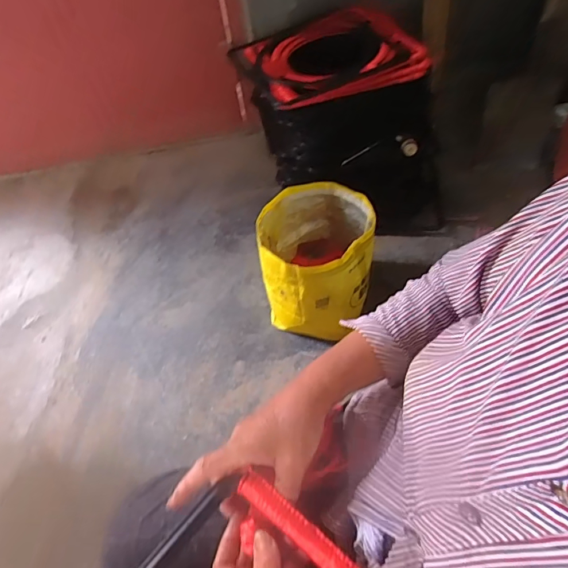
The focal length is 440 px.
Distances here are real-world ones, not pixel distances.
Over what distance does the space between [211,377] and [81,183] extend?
31.80 inches

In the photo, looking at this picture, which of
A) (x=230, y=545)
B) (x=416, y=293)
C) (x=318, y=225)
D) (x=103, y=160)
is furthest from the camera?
(x=103, y=160)

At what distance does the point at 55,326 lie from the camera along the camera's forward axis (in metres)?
1.08

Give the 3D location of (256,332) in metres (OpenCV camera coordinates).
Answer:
(-0.065, 0.114, 1.037)

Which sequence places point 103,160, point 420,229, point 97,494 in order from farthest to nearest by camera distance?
point 103,160 > point 420,229 > point 97,494

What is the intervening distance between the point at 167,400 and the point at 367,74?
797mm

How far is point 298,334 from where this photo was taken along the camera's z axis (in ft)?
3.29

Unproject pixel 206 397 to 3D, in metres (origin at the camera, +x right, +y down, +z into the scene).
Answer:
(-0.164, 0.241, 0.935)

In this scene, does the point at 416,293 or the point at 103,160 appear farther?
the point at 103,160

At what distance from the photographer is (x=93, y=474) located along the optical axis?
34.43 inches

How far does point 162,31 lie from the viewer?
117.0 centimetres

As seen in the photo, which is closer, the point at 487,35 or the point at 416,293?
the point at 416,293

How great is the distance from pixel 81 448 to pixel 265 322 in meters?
0.47

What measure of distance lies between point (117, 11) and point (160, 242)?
1.981 ft

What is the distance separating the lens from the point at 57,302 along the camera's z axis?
112.2 cm

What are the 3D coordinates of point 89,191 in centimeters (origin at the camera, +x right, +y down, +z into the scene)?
(-60.8, -28.8, 138.2)

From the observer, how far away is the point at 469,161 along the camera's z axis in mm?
1206

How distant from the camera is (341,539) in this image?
407 mm

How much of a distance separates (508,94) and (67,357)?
1.24m

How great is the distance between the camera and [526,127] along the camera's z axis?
1155 mm

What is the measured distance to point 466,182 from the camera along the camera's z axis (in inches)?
49.11

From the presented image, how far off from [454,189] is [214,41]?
2.557 feet

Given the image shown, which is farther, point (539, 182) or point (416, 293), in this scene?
point (539, 182)
